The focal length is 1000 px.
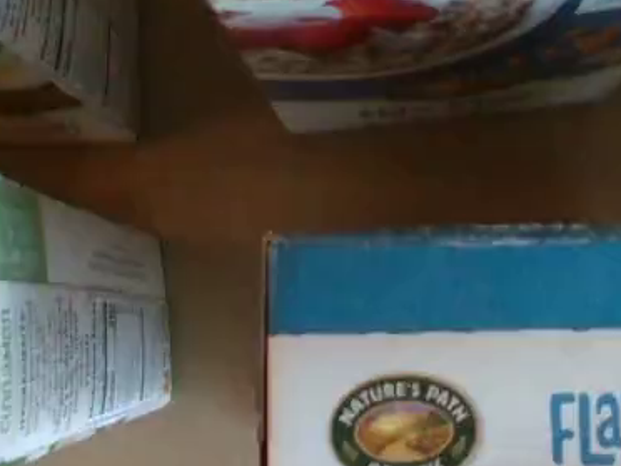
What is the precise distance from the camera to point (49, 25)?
0.291m

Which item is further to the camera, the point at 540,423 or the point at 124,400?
the point at 124,400

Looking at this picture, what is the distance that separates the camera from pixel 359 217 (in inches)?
15.68

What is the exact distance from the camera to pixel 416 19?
0.242 metres

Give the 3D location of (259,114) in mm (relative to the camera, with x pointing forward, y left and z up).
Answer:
(404, 21, 48)

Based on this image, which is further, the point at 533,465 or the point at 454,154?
the point at 454,154

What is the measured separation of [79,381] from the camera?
26.5 centimetres

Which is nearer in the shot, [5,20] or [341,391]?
[341,391]

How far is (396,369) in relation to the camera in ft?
0.648

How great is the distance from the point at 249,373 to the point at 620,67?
7.11 inches

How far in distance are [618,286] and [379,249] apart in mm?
48

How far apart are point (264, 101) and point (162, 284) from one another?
8.4 cm

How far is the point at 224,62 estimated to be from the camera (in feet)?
1.335

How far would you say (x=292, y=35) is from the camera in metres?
0.247

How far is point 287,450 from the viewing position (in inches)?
7.72

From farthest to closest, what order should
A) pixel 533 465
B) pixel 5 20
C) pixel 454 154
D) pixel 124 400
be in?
pixel 454 154 → pixel 124 400 → pixel 5 20 → pixel 533 465

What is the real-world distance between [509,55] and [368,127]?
0.385 feet

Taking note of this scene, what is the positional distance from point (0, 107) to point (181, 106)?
95 millimetres

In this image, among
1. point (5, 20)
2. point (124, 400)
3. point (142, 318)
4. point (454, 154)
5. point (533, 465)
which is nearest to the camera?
point (533, 465)

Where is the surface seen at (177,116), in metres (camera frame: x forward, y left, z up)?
(0.407, 0.054, 0.047)

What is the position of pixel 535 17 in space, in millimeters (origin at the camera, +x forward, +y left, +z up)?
(250, -56, 54)

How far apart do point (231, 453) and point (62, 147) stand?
0.138 m

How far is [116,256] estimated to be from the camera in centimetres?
32.3
